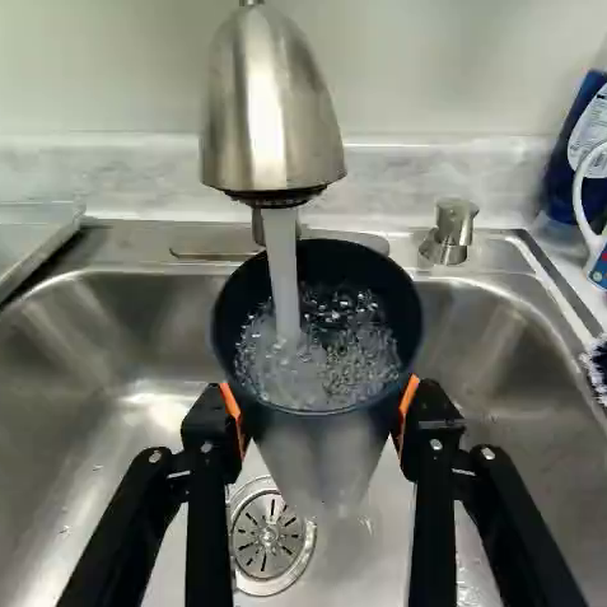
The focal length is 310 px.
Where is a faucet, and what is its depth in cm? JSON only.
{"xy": [443, 247], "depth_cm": 34.3}
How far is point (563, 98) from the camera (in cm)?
34.0
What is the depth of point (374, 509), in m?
0.37
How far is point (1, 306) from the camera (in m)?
0.30
